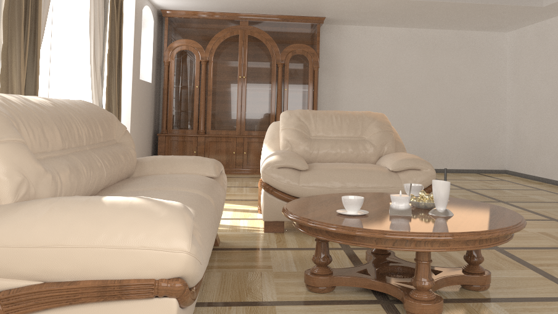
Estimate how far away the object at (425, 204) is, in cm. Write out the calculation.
Edge pixels: (410, 202), (436, 206)
Physical span ≈ 13.3 cm
Apparent span = √((436 - 410)² + (206 - 202)²) = 26 px
Focal length ≈ 550 px
Depth = focal length × physical span / apparent span = 550 × 13.3 / 26 = 281.3 cm
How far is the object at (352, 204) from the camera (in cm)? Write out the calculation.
Edge pixels: (342, 201), (363, 201)
Physical span ≈ 10.1 cm
Apparent span = 363 - 342 = 21 px
Depth = focal length × physical span / apparent span = 550 × 10.1 / 21 = 264.5 cm
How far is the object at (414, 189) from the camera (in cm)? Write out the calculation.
Edge pixels: (404, 188), (423, 188)
Physical span ≈ 10.7 cm
Apparent span = 423 - 404 = 19 px
Depth = focal length × physical span / apparent span = 550 × 10.7 / 19 = 309.7 cm
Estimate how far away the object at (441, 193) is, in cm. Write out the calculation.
Edge pixels: (445, 168), (449, 217)
Physical span ≈ 23.0 cm
Apparent span = √((449 - 445)² + (217 - 168)²) = 49 px
Depth = focal length × physical span / apparent span = 550 × 23.0 / 49 = 258.2 cm
